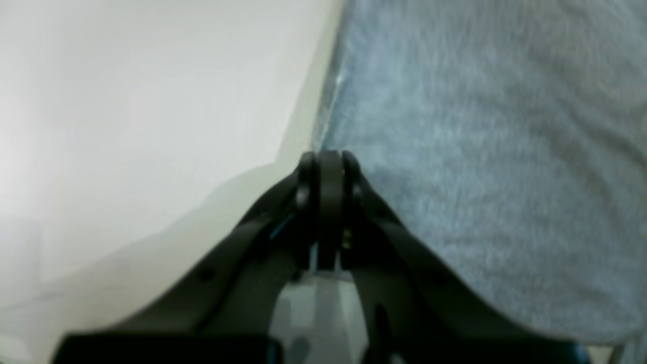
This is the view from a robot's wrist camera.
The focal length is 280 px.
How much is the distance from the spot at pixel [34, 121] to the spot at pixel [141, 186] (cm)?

3.8cm

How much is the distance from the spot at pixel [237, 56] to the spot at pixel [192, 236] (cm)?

7.7cm

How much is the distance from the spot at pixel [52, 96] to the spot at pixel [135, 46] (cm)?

3.2cm

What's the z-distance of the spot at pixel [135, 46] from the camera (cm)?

10.1cm

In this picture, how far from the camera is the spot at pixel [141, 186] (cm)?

10.3cm

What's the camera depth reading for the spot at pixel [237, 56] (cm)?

11.7cm

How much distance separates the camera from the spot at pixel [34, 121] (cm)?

8.9cm

